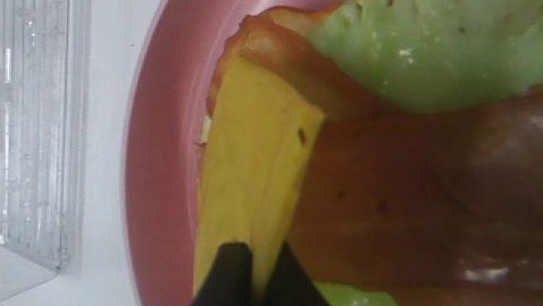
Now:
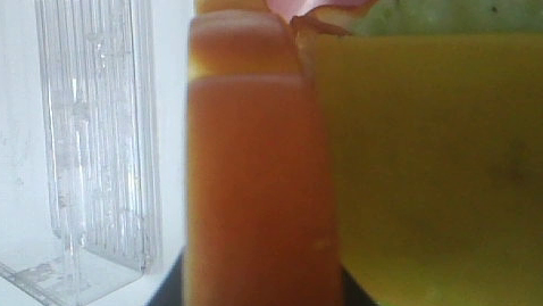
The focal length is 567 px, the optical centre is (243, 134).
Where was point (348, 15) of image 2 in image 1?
[305, 19]
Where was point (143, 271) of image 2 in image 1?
[58, 271]
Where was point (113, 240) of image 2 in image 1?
[27, 235]
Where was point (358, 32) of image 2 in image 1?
[315, 39]
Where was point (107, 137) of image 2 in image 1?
[31, 123]
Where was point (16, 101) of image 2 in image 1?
out of view
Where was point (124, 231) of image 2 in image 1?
[41, 226]
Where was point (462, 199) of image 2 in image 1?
[410, 228]
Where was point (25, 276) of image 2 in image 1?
out of view
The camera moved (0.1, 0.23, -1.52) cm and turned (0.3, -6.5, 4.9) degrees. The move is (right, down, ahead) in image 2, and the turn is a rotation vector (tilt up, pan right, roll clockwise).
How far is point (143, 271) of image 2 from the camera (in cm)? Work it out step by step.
Match in image 1: (58, 271)
Lens distortion: small
With the camera's turn undone = (58, 271) rotated by (-0.3, 6.5, -4.9) degrees = (139, 282)
Shift in y = 282 - 271 = 11 px
Pixels from centre = 282 - 134 = 148 px
Depth = (focal length · move down - pixels from centre · move ahead) / shift = (567 · 0.23 - 148 · (-1.52)) / 11 = (130.41 - (-224.96)) / 11 = 355.37 / 11 = 32.3 cm
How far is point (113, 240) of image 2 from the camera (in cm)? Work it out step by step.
Match in image 1: (27, 235)
Lens distortion: small
With the camera's turn undone = (27, 235) rotated by (-0.3, 6.5, -4.9) degrees = (107, 249)
Shift in y = 249 - 240 = 9 px, too small to triangulate
Depth ≈ 33.9 cm
